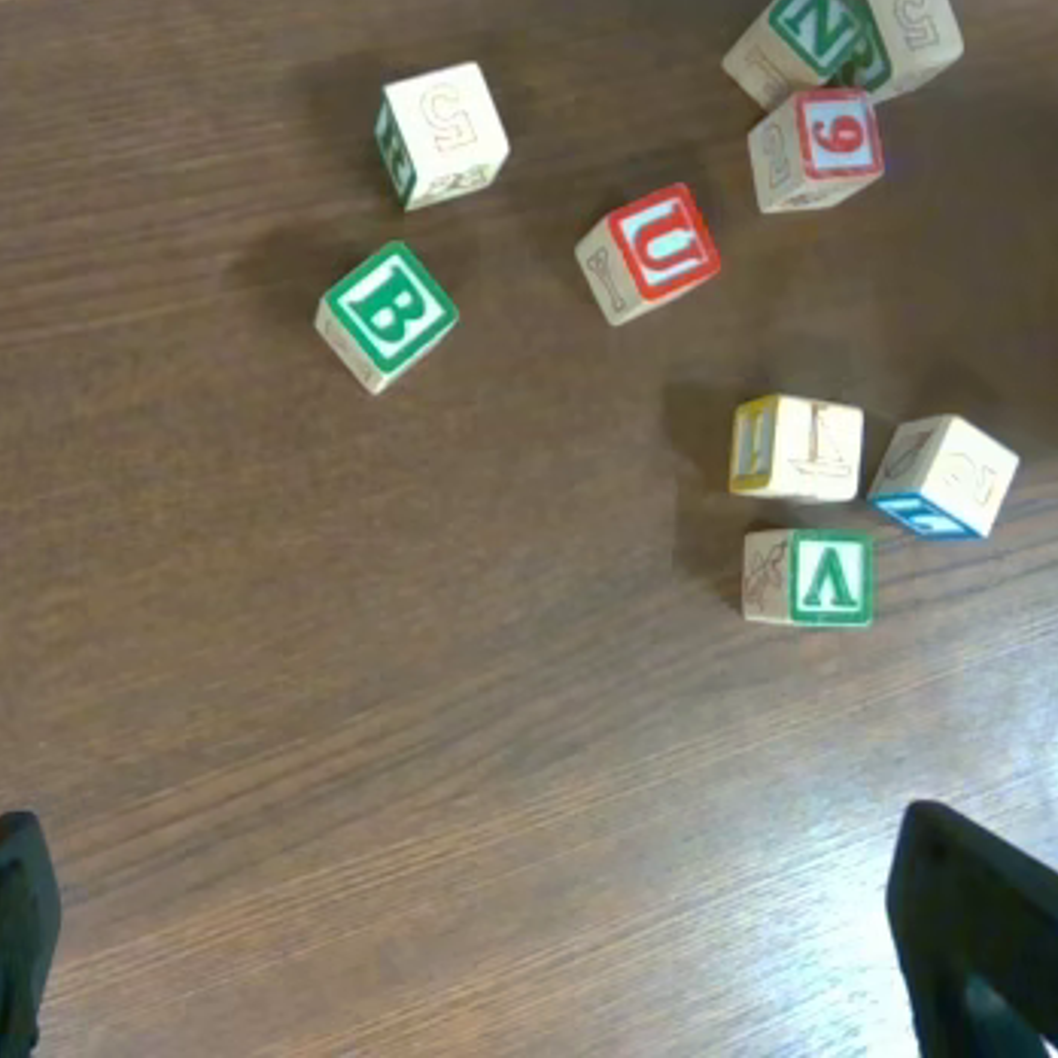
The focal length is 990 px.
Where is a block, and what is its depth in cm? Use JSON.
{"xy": [649, 256], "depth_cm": 30.5}
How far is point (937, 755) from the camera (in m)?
0.350
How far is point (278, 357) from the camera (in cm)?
30.9
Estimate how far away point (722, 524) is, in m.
0.338
